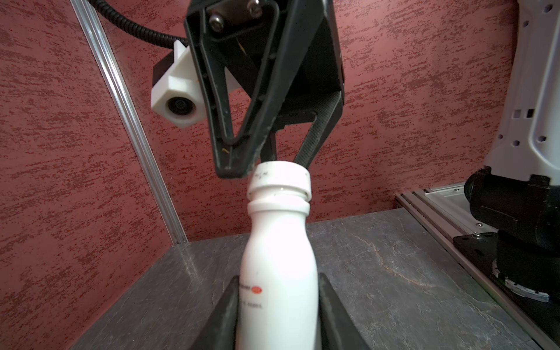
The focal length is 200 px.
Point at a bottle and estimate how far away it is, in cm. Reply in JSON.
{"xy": [278, 251], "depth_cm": 7.7}
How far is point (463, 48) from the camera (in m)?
0.457
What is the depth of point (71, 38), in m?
0.500
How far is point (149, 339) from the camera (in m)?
0.345
